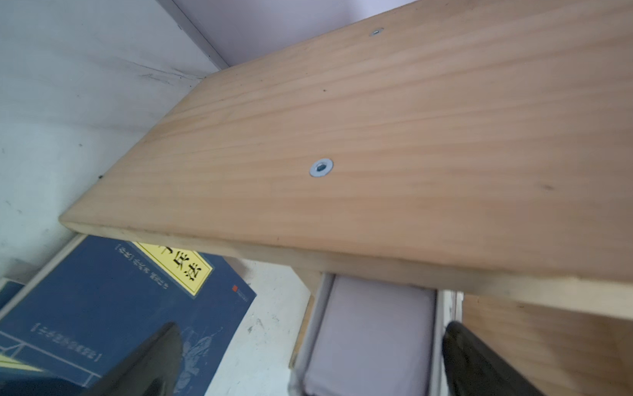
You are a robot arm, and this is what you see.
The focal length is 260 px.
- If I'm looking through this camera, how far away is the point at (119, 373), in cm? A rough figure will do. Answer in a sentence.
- The distance between the lens and the point at (119, 373) is 7 centimeters.
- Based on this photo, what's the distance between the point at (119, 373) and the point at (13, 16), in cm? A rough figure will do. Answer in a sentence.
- Measured in 3D, the distance from the point at (119, 373) to the point at (13, 16) is 24 centimeters.
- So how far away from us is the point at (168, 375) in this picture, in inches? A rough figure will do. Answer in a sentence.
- The distance between the lens and the point at (168, 375) is 3 inches.
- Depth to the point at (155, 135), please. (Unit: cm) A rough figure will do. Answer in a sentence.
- The point at (155, 135) sits 23 centimeters from the camera.
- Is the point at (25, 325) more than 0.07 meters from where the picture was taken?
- yes
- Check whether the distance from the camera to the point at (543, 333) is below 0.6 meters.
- yes
